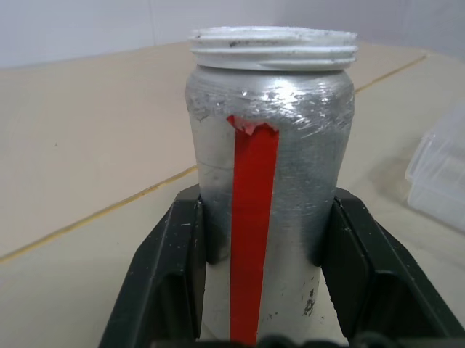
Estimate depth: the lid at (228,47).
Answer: 61mm.
